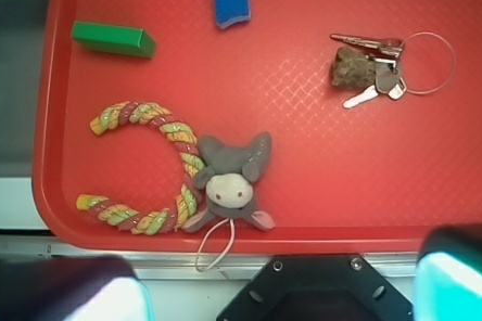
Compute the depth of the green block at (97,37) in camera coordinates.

27 centimeters, roughly.

